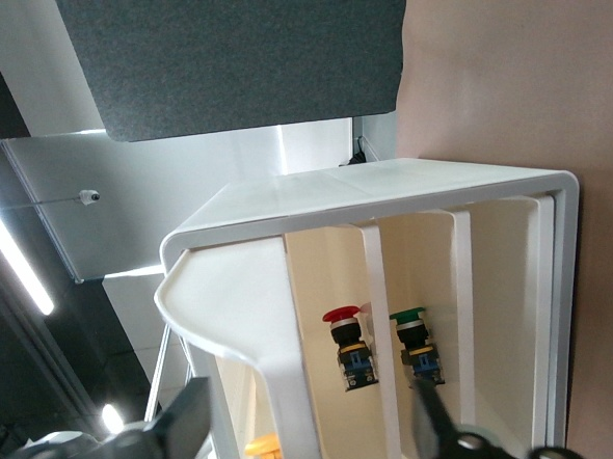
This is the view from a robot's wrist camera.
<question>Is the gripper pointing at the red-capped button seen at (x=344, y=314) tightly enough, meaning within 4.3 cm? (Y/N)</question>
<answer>Y</answer>
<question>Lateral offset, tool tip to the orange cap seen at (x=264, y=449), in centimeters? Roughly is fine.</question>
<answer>3 cm left</answer>
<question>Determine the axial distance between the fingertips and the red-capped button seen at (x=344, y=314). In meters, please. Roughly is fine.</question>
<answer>Approximately 0.23 m</answer>
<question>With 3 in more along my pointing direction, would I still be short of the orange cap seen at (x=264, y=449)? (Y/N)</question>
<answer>N</answer>
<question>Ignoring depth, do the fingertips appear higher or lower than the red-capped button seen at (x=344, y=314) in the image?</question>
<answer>Lower</answer>
